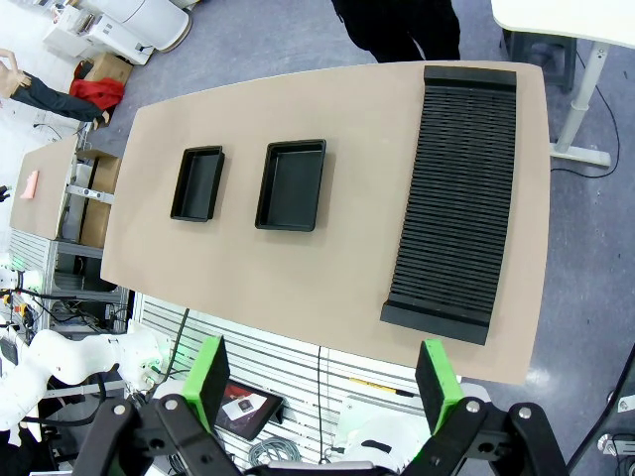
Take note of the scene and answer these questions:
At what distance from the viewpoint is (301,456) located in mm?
780

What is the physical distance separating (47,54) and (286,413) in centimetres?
380.7

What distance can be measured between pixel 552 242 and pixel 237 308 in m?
1.25

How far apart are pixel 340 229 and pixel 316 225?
0.179 ft

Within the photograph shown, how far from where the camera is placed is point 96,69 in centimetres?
237.5

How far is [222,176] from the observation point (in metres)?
0.83

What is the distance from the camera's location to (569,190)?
122.5 cm

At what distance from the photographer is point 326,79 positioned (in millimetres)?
738

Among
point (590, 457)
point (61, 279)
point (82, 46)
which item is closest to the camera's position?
point (590, 457)

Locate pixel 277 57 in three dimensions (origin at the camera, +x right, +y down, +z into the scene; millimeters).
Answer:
(-246, -1165, 1934)

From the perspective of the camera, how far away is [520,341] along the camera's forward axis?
0.51 meters

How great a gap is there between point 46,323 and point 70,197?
1.04m

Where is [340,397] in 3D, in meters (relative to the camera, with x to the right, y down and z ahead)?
(0.053, 0.342, 0.764)

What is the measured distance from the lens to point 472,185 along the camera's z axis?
557 millimetres

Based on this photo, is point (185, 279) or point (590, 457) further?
point (590, 457)

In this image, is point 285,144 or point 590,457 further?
point 590,457

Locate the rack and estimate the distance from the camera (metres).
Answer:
(456,233), 0.561 metres

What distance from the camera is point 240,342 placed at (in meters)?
0.91
